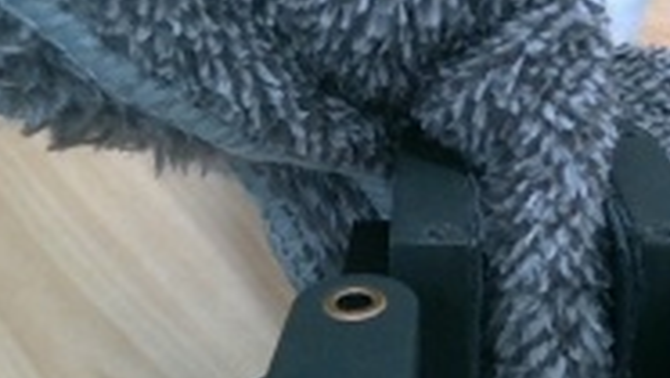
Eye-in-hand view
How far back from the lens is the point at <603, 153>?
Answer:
8 cm.
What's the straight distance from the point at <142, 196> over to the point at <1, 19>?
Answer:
16 cm.
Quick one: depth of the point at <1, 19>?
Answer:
10 cm.
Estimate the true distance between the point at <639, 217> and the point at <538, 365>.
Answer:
2 cm.
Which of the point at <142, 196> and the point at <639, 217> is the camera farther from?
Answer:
The point at <142, 196>.
